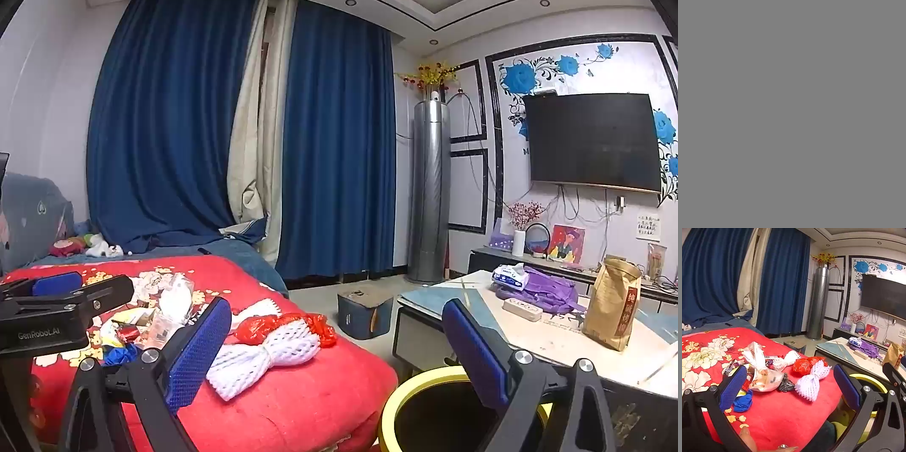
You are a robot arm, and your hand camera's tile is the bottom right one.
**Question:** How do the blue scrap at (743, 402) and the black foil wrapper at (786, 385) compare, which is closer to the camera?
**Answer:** The blue scrap

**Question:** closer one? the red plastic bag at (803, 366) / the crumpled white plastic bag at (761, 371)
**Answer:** The crumpled white plastic bag

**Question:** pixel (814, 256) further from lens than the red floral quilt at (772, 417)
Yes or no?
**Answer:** Yes

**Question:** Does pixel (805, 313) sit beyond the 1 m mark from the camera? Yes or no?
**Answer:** Yes

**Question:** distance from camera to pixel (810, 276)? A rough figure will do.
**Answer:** 2.3 m

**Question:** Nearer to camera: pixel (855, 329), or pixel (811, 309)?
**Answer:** Pixel (855, 329)

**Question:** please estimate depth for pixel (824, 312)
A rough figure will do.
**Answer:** 2.4 m

